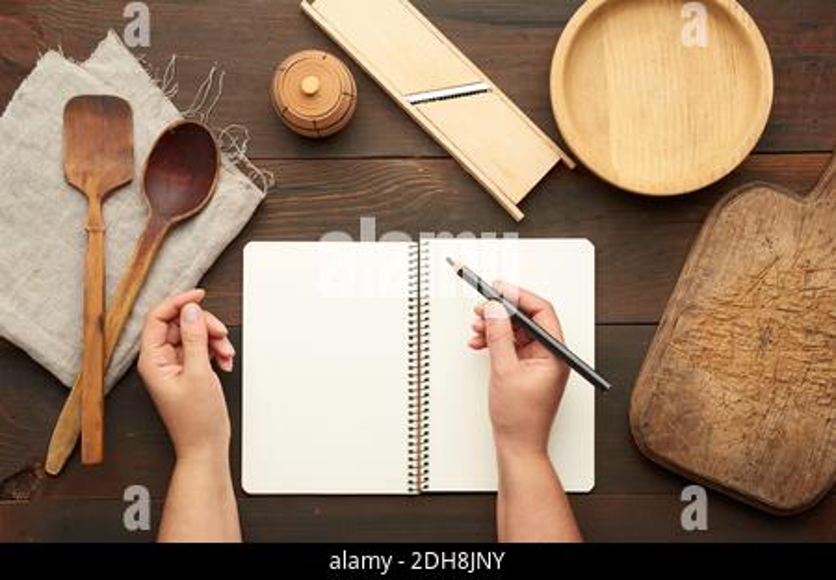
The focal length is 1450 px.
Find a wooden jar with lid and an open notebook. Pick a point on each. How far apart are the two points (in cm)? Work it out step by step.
Wooden jar with lid: at (314, 93), depth ~ 117.8 cm
Open notebook: at (394, 363), depth ~ 122.2 cm
Offset in the image plane ~ 23.0 cm
Depth offset = 122.2 - 117.8 = 4.4 cm
Distance = sqrt(offset in the image plane**2 + depth offset**2) = sqrt(23.0**2 + 4.4**2) = 23.4 cm
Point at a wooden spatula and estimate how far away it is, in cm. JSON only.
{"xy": [97, 181], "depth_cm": 120.8}
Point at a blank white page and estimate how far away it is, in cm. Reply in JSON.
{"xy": [326, 369], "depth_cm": 122.3}
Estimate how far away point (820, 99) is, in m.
1.230
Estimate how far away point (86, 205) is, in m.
1.216
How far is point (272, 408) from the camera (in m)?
1.220
